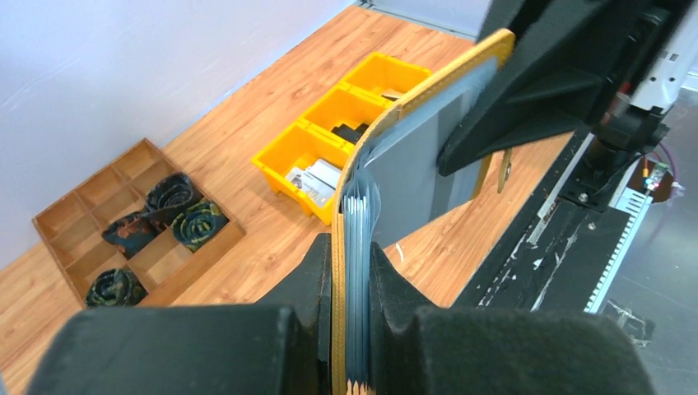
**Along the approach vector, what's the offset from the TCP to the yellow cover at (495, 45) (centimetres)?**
4.6 cm

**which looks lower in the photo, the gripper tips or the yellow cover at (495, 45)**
The gripper tips

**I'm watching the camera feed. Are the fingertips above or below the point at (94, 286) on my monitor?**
Above

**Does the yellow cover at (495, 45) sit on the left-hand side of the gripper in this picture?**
No

